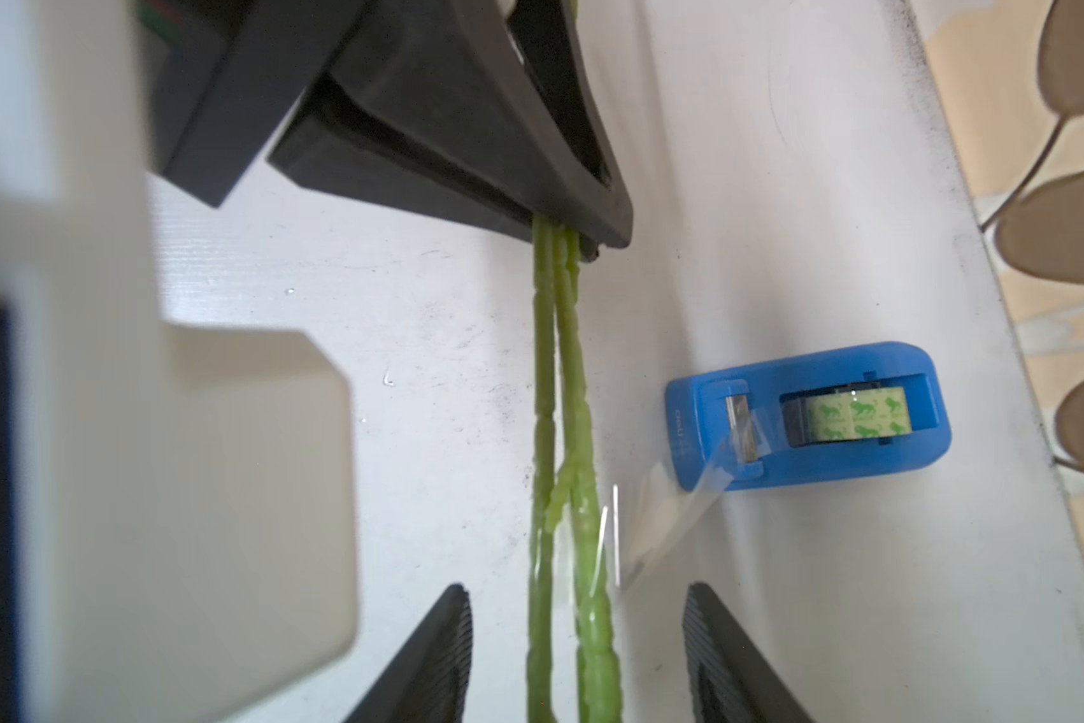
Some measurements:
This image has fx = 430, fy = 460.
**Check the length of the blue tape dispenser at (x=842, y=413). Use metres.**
0.120 m.

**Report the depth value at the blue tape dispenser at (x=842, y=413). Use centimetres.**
17.9 cm.

